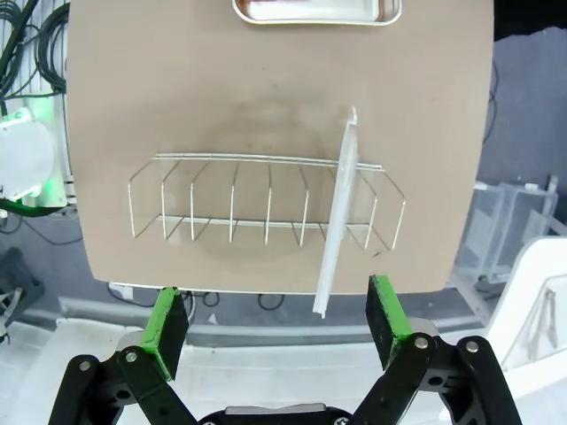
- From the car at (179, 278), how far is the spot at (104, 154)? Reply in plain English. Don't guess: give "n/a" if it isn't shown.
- n/a
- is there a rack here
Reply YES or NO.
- YES
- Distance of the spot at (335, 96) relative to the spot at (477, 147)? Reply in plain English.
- About 0.222 m apart.
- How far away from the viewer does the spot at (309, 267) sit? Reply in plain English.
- I'd say 0.464 m.
